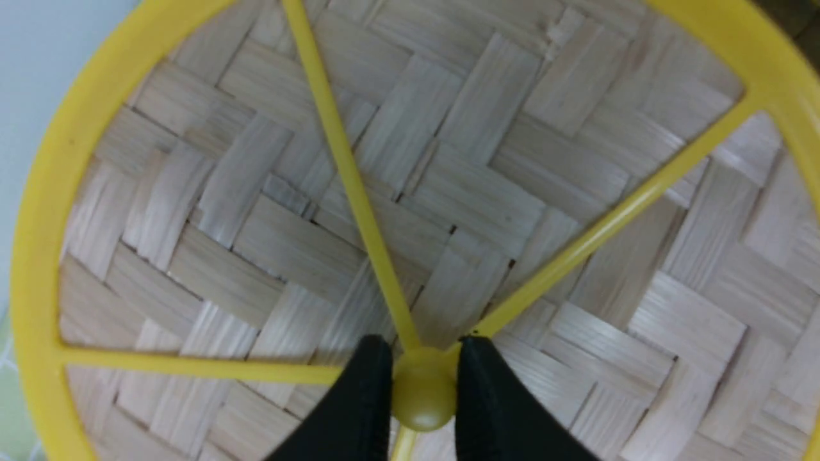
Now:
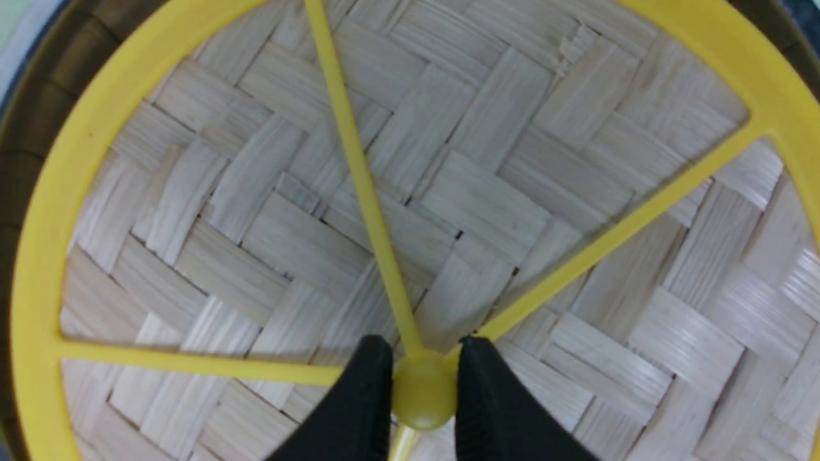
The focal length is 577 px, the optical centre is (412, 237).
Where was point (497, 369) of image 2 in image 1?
on the gripper
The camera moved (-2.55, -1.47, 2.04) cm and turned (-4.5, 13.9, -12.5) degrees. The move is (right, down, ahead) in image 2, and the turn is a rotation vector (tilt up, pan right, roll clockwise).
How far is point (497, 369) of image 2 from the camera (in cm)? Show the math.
In image 1: it moves with the camera, so can't triangulate
Depth ~ 10.0 cm
